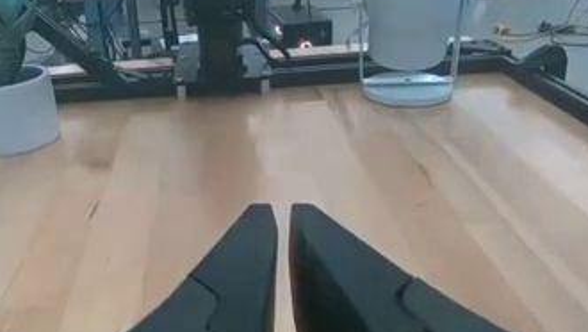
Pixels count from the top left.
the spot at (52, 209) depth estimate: 47 cm
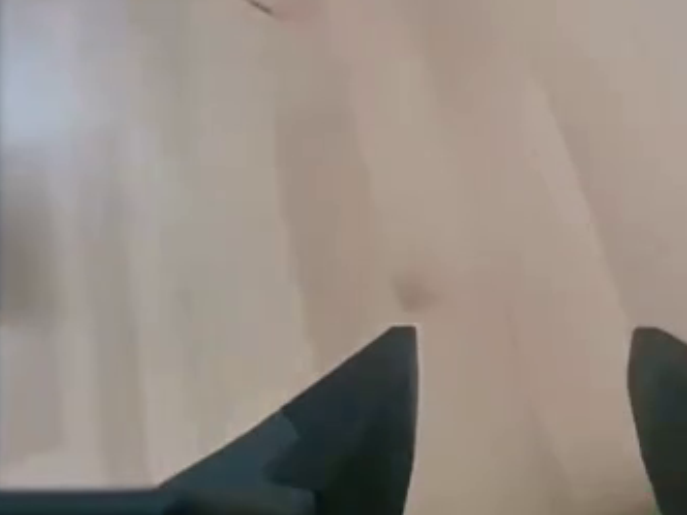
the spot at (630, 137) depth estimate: 29 cm
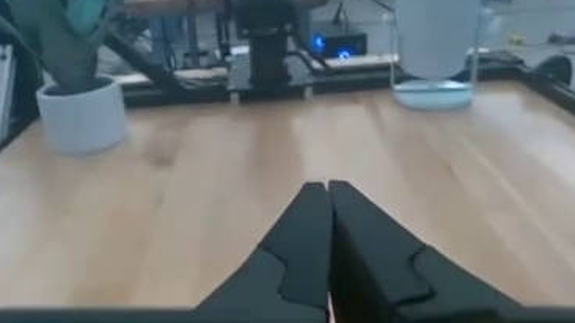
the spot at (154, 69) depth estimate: 74 cm
